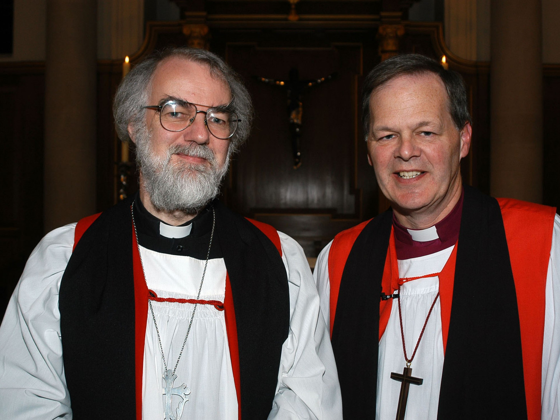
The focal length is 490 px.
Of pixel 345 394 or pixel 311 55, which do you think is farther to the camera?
pixel 311 55

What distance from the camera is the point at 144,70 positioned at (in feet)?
7.29

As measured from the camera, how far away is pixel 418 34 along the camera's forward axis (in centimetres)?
575

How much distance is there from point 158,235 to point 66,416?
2.52 ft

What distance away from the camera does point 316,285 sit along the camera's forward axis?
234 centimetres

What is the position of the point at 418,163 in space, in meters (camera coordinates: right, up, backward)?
(0.59, 0.20, -2.09)

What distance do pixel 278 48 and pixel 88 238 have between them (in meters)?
4.34

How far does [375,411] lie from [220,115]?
143 centimetres

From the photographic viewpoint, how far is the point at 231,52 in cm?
580

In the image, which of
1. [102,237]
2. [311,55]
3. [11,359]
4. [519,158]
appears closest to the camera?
[11,359]

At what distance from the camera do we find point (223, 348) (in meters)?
1.97

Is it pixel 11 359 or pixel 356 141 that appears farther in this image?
pixel 356 141

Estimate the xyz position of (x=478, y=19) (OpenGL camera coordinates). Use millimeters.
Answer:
(2389, 2290, -5941)

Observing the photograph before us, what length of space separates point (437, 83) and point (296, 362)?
53.3 inches

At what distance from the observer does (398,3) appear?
542 cm

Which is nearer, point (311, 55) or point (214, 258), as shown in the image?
point (214, 258)

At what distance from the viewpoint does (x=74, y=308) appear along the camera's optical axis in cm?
185

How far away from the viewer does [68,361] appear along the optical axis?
5.94ft

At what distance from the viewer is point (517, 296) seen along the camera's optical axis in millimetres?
2034

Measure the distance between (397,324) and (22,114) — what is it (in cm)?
554

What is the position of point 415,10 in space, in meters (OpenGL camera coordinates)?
(1.76, 2.58, -6.40)

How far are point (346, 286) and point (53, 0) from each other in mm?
4659

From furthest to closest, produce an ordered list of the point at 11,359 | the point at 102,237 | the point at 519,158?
the point at 519,158 > the point at 102,237 > the point at 11,359
